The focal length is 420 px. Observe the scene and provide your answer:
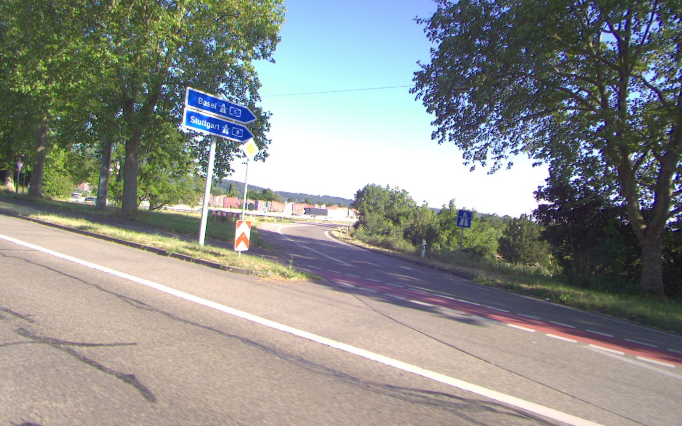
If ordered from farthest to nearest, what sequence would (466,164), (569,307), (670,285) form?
1. (466,164)
2. (670,285)
3. (569,307)

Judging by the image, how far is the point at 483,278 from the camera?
16463 mm

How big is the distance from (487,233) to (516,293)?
2280 centimetres

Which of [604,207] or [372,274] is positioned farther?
[604,207]

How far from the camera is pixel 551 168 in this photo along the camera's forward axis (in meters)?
14.4

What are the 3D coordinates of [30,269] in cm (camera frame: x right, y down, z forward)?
(-534, 94, 727)

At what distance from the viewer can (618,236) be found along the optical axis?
1931 centimetres

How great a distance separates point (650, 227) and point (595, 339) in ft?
33.2

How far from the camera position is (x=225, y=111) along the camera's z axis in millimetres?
13217

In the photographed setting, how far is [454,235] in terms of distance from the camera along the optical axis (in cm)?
3310

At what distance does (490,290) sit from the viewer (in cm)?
1422

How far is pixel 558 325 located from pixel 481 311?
5.23 ft

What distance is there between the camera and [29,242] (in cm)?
1047

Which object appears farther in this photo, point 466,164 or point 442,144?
point 466,164

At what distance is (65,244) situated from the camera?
10.9 meters

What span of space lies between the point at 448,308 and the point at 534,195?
39.1ft

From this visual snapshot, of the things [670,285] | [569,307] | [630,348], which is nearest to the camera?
[630,348]

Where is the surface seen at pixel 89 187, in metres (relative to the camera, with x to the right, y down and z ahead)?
(-47.34, -4.66, 79.93)

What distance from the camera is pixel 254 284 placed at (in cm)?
865

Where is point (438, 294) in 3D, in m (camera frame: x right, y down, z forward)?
(2.60, 2.09, 10.98)

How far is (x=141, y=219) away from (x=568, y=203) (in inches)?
778

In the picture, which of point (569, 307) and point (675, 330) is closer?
point (675, 330)

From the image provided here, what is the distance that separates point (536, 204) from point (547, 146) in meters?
4.87
